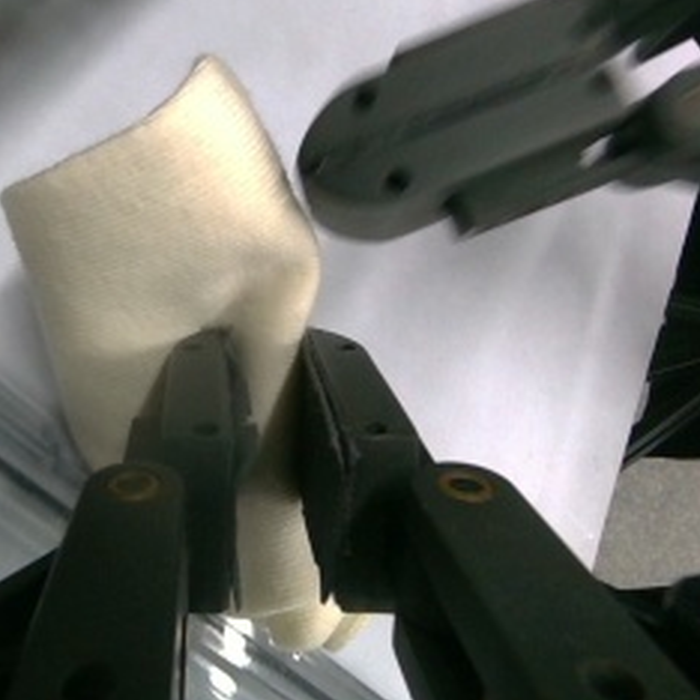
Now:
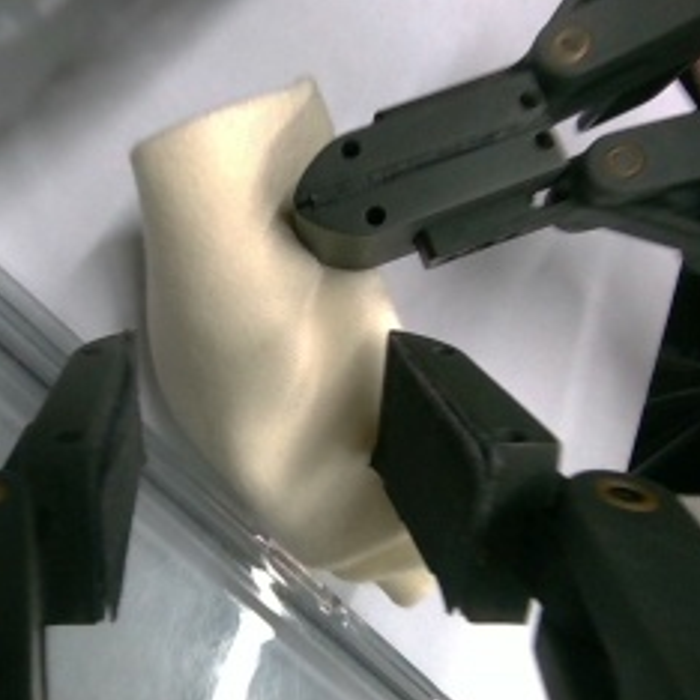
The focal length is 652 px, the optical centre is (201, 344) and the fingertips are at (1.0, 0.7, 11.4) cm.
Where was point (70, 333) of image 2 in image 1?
out of view
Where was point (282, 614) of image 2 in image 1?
[243, 665]
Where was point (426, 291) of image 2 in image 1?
[417, 283]
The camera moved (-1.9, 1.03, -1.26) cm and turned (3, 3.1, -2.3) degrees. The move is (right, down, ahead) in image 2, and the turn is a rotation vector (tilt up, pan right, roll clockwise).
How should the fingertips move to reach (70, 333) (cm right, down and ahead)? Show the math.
In image 1: out of view, so can't triangulate
Depth ≈ 11.9 cm
Right of the camera = (x - centre x) * depth / focal length = (70 - 201) * 11.9 / 652 = -2.4 cm
Down from the camera = (y - centre y) * depth / focal length = (333 - 344) * 11.9 / 652 = -0.2 cm
From the fingertips = (right, down, depth) - fingertips = (-2.4, -0.2, 11.9) - (1.0, 0.7, 11.4) = (-3.4, -0.9, 0.5) cm
Would the fingertips close on that exact spot? maybe
